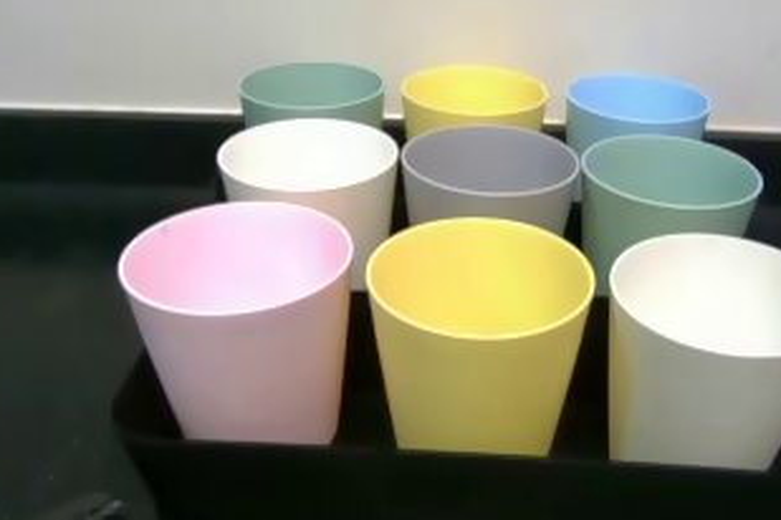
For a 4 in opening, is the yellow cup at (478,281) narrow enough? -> yes
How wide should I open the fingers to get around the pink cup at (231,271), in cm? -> 6.6 cm
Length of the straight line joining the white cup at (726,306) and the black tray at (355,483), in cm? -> They're about 14.6 cm apart.
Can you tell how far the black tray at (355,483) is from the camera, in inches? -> The camera is 10.8 in from the black tray at (355,483).
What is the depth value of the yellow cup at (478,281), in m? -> Roughly 0.304 m.
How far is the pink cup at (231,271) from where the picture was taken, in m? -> About 0.303 m.
